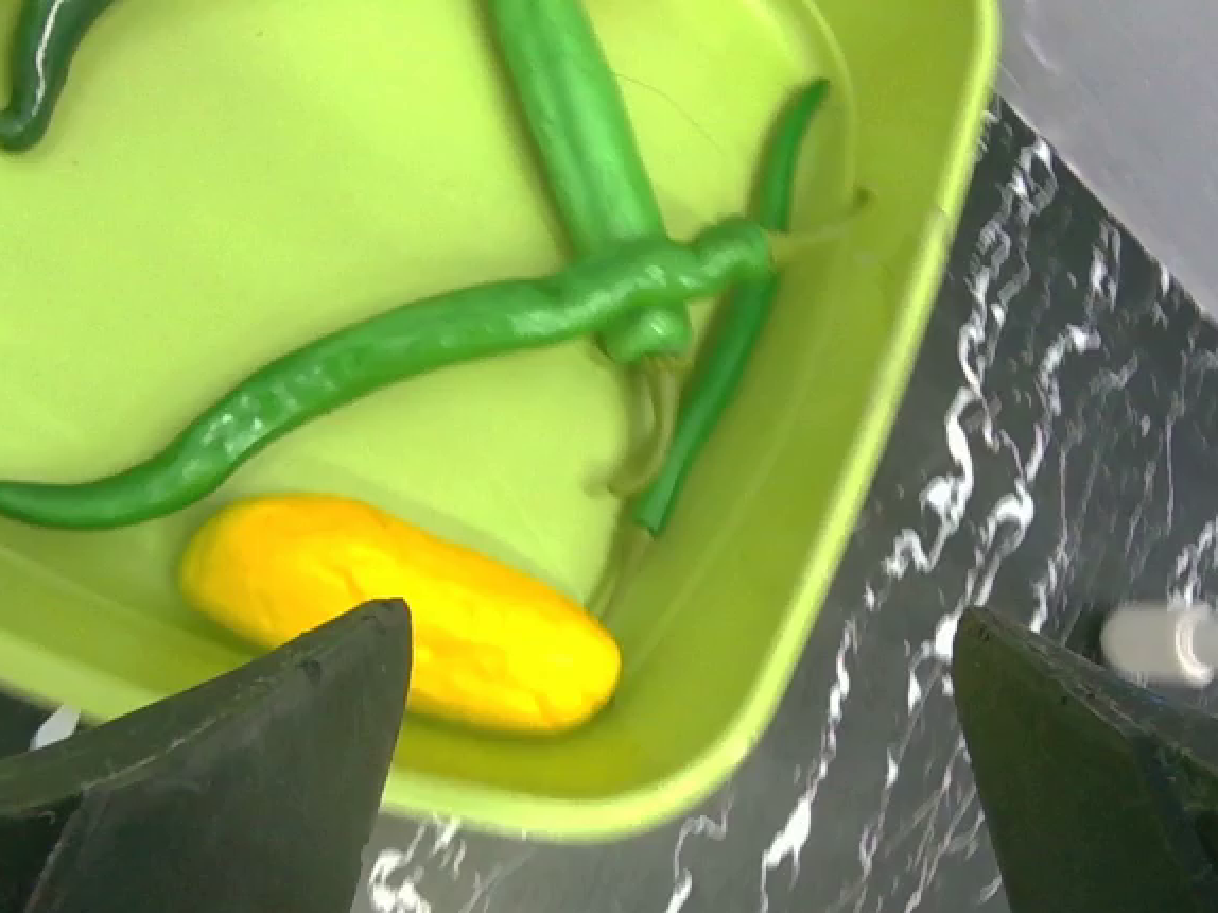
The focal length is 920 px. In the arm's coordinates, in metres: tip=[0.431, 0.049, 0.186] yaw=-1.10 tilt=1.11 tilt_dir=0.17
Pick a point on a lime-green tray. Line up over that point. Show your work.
Lime-green tray: at (281, 179)
Spot straight below the gripper: (467, 637)
Offset right in the picture ~ -0.050 m
Offset up in the picture ~ 0.140 m
Picture right, in the arm's axes = (cos(yaw), sin(yaw)) = (cos(-1.10), sin(-1.10)) = (0.454, -0.891)
Picture up, in the arm's axes = (-sin(yaw), cos(yaw)) = (0.891, 0.454)
Move = offset right * picture right + offset up * picture up = -0.050 * (0.454, -0.891) + 0.140 * (0.891, 0.454) = (0.102, 0.108) m
Goal = tip + move = (0.431, 0.049) + (0.102, 0.108) = (0.533, 0.157) m
Distance to move = sqrt(0.102**2 + 0.108**2) = 0.149 m
Lined up to begin with (within 0.02 m)? 0.149 >= 0.02, so no
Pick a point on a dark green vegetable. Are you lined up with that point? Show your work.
Dark green vegetable: at (506, 317)
Spot straight below the gripper: (467, 637)
Offset right in the picture ~ 0.014 m
Offset up in the picture ~ 0.097 m
Picture right, in the arm's axes = (cos(yaw), sin(yaw)) = (cos(-1.10), sin(-1.10)) = (0.454, -0.891)
Picture up, in the arm's axes = (-sin(yaw), cos(yaw)) = (0.891, 0.454)
Move = offset right * picture right + offset up * picture up = 0.014 * (0.454, -0.891) + 0.097 * (0.891, 0.454) = (0.093, 0.032) m
Goal = tip + move = (0.431, 0.049) + (0.093, 0.032) = (0.524, 0.081) m
Distance to move = sqrt(0.093**2 + 0.032**2) = 0.098 m
Lined up (within 0.02 m)? 0.098 >= 0.02, so no
